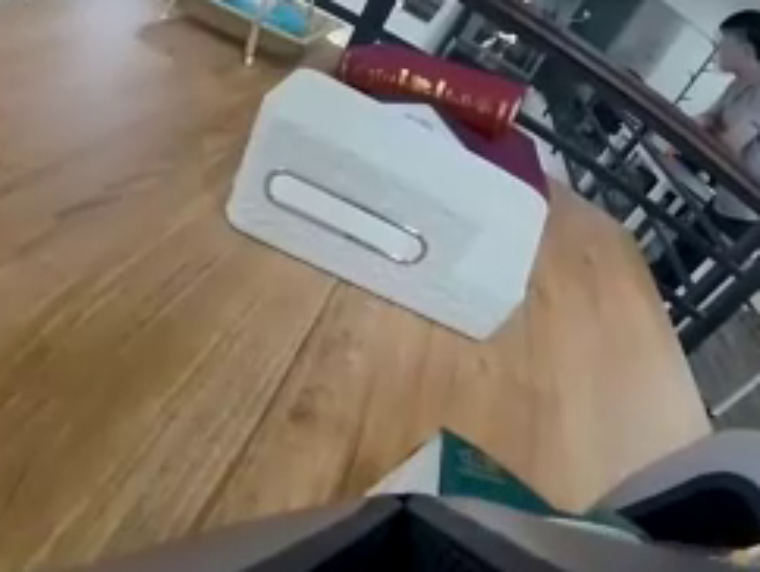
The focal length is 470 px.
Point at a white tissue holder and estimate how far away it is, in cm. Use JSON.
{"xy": [381, 199], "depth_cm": 33.3}
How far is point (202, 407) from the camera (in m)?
0.242
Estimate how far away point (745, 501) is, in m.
0.154
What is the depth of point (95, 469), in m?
0.190
